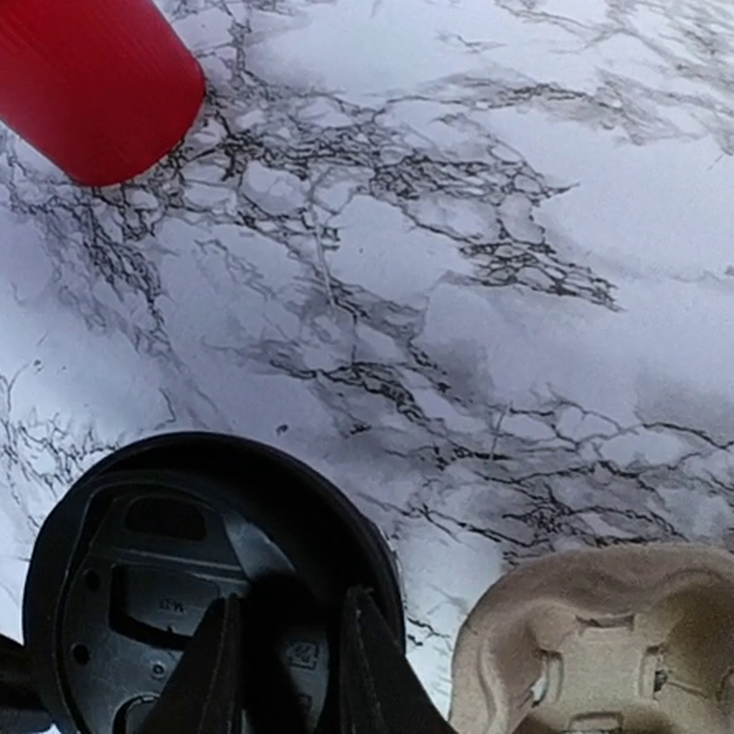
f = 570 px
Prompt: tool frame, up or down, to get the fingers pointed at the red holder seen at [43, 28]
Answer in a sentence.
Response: In the gripper's own frame, the vertical direction toward the red holder seen at [43, 28] is up.

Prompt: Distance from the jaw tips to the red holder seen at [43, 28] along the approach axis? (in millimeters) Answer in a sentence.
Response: Depth-wise, along the approach, the red holder seen at [43, 28] lies in front of the fingers by 180 millimeters.

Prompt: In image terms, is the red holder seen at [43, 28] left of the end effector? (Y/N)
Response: Y.

